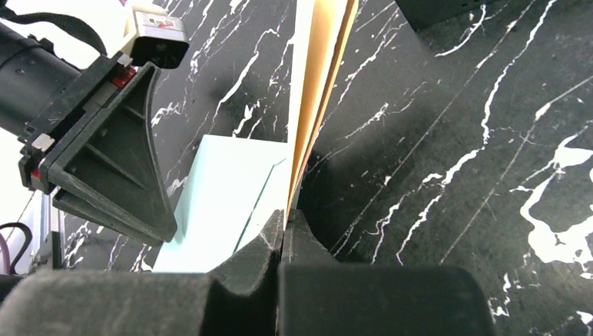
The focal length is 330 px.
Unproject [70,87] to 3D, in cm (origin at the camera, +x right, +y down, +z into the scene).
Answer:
(-13.7, -4.8, 20.5)

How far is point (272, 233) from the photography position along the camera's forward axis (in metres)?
0.109

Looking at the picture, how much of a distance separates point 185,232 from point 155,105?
181 millimetres

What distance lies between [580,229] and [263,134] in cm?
16.9

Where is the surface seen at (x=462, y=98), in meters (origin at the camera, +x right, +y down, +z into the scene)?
(0.070, -0.029, 0.140)

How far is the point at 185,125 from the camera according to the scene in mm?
299

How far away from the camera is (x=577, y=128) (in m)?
0.109

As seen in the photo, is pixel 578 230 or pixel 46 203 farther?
pixel 46 203

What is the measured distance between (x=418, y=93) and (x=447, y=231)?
6.6cm

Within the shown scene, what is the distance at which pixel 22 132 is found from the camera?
0.209 metres

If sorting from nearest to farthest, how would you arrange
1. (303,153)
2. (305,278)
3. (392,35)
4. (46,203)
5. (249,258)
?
1. (305,278)
2. (249,258)
3. (303,153)
4. (392,35)
5. (46,203)

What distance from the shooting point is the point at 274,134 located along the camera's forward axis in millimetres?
213

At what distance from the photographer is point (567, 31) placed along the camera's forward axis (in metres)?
0.122

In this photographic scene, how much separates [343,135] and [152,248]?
18.5 centimetres

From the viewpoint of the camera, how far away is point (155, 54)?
0.269 meters

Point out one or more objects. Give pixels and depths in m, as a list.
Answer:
- envelope (224, 198): 0.224 m
- letter (319, 81): 0.105 m

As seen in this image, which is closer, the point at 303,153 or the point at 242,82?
the point at 303,153

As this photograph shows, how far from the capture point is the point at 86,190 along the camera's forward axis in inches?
7.79
